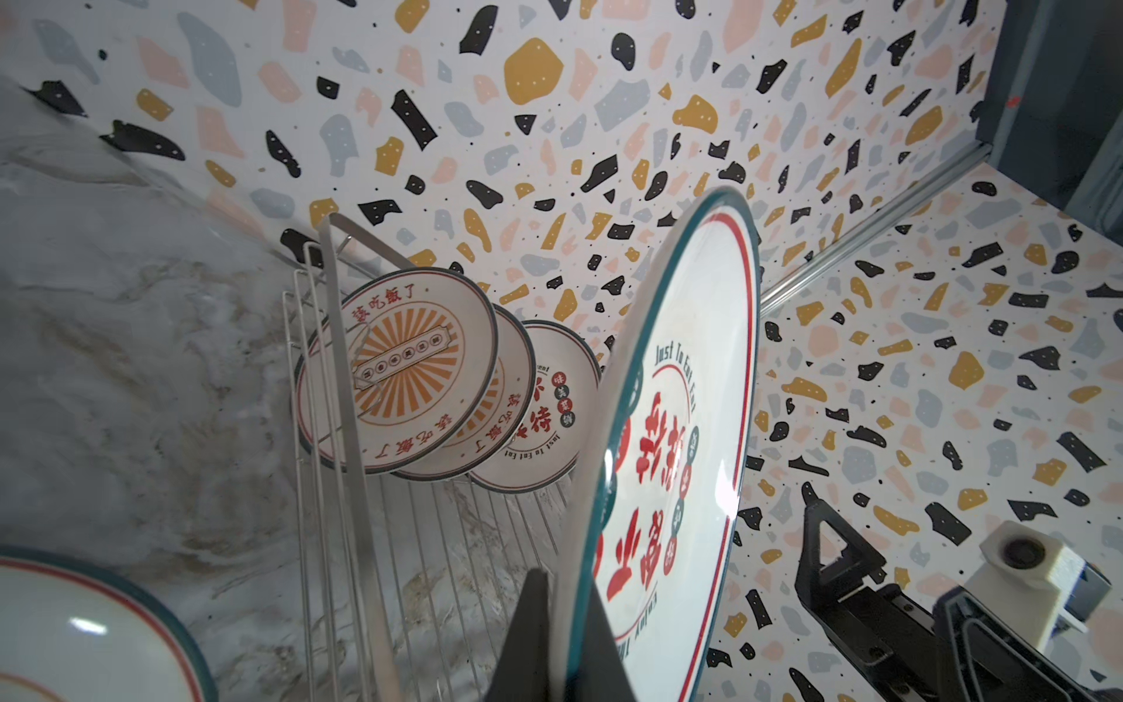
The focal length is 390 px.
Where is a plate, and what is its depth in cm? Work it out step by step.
Pixel: (536, 459)
Endpoints: (515, 493), (572, 332)
Size in pixels = sqrt((572 - 515)^2 + (493 - 332)^2) = 171 px
Physical size: about 18.3 cm
Depth = focal length * physical size / size in pixels = 390 * 18.3 / 171 = 41.7 cm
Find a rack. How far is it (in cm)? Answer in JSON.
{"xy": [430, 551], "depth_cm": 37.7}
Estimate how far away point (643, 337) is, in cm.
8.1
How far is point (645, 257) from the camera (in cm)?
67.2
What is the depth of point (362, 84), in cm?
39.0
